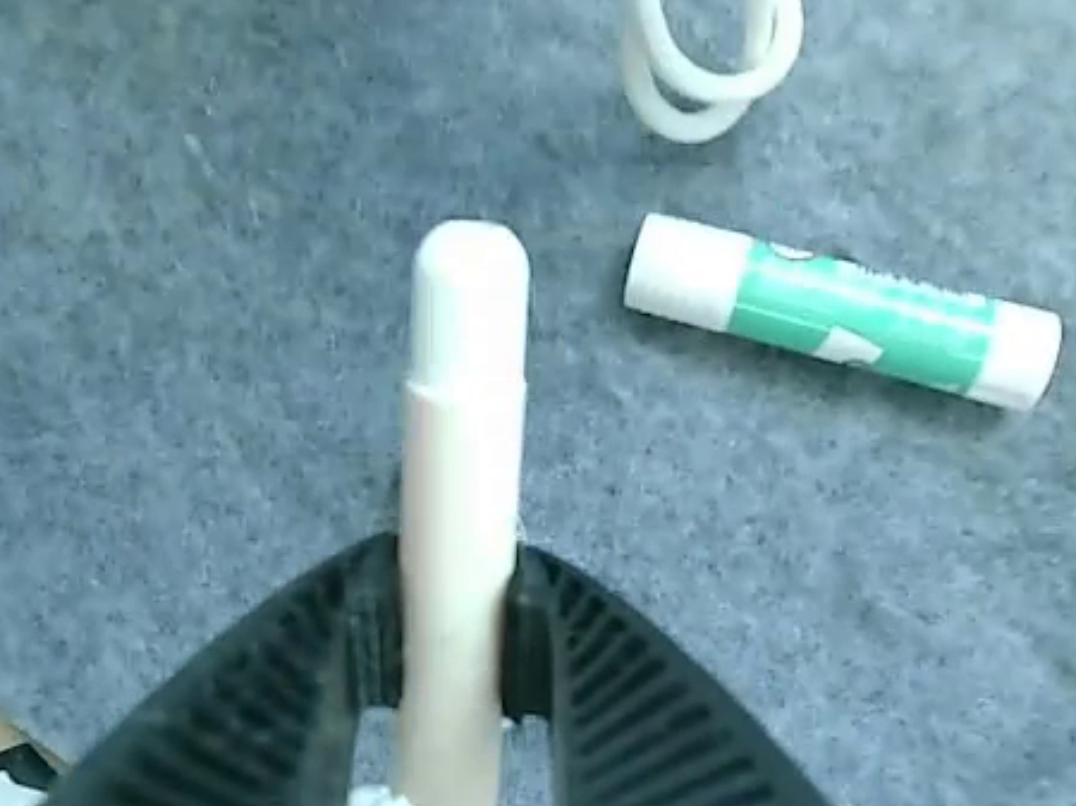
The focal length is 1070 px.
Edge to edge, how wide is the green-and-white glue stick at pixel (x=845, y=307)?

0.020m.

Whats the length of the green-and-white glue stick at pixel (x=845, y=307)

0.083m.

Between the cream pen at pixel (x=460, y=412) and the green-and-white glue stick at pixel (x=845, y=307), which is further from where the shot was taken?

The green-and-white glue stick.

What distance is there between the cream pen at pixel (x=460, y=412) and the green-and-white glue stick at pixel (x=845, y=307)?

0.125m.

